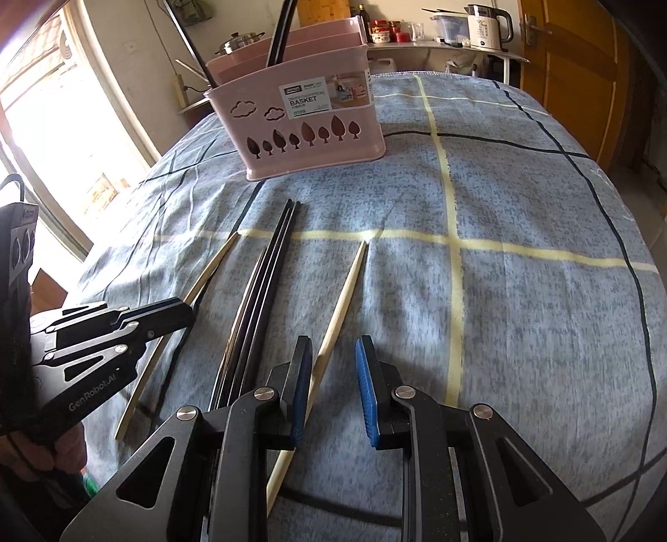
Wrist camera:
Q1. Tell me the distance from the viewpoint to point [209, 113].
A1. 1264 millimetres.

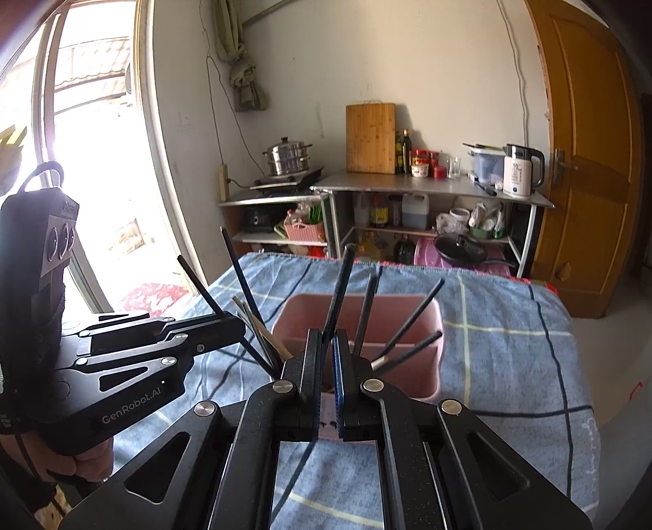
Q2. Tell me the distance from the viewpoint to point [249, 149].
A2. 1572 millimetres.

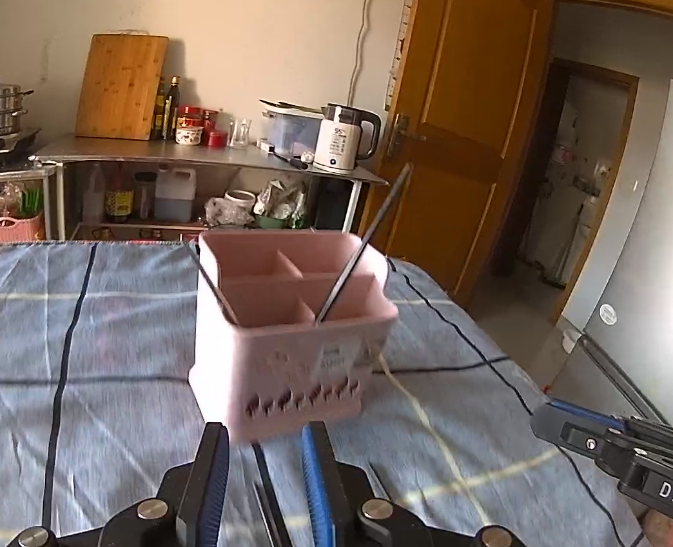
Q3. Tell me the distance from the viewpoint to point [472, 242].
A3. 1908 millimetres.

